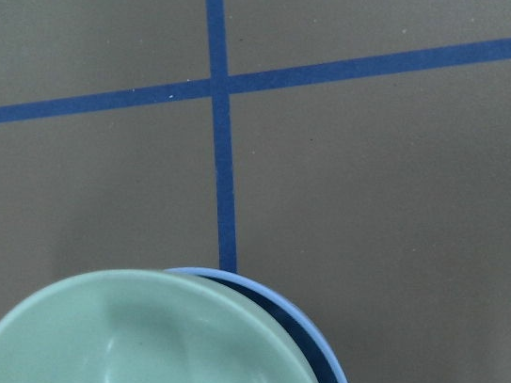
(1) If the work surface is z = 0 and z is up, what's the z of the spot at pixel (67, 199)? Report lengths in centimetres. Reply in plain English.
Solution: Its height is 0.0cm.
